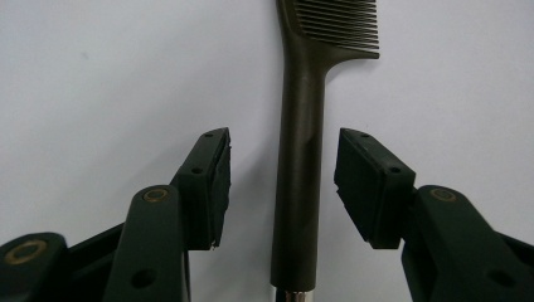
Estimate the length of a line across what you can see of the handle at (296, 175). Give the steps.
Physical span ~ 1.8 cm
Edges: (277, 174), (318, 177)
Apparent span = sqrt((318 - 277)**2 + (177 - 174)**2) = 41 px
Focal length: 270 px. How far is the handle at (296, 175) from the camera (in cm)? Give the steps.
Depth = focal length * physical span / apparent span = 270 * 1.8 / 41 = 11.9 cm
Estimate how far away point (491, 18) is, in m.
0.141
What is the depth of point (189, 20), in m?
0.132
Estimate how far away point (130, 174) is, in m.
0.126
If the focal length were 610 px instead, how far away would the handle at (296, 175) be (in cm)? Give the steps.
Depth = focal length * physical span / apparent span = 610 * 1.8 / 41 = 26.8 cm
